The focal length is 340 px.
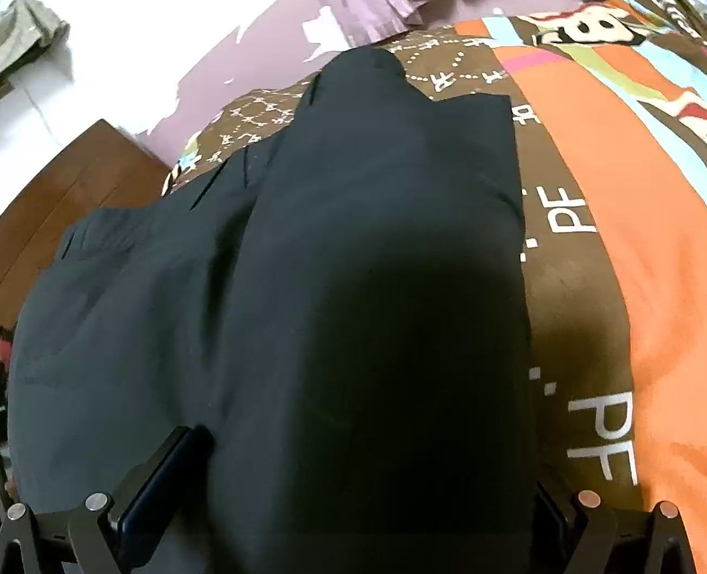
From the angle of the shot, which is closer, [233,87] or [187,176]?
[187,176]

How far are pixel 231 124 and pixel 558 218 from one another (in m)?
0.833

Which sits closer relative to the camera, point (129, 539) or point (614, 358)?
point (129, 539)

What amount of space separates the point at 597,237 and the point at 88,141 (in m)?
1.541

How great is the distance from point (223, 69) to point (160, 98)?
320mm

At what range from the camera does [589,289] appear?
102 mm

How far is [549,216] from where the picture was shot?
130mm

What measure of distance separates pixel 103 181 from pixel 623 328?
145.8 centimetres

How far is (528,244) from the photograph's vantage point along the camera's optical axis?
0.125 m

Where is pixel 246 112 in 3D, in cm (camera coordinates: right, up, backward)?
(-26.4, 45.6, -74.4)

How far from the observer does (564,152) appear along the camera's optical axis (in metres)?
0.151

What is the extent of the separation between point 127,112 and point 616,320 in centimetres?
164.4

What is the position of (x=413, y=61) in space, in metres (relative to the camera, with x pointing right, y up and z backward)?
(0.075, 0.284, -0.341)

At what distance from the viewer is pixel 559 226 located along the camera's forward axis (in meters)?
0.125

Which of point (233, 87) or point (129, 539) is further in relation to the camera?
point (233, 87)

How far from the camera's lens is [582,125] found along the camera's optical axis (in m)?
0.155

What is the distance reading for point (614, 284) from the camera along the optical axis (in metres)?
0.098

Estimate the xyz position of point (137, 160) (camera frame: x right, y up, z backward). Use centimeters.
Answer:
(-90.2, 57.6, -113.6)

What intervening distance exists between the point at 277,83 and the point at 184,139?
1.633 ft

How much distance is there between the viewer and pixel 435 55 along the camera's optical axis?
32.1cm

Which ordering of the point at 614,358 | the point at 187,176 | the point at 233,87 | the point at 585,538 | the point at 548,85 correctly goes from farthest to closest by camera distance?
the point at 233,87 > the point at 187,176 > the point at 548,85 > the point at 614,358 > the point at 585,538

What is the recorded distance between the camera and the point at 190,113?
43.33 inches

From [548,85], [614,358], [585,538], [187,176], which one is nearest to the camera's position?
[585,538]
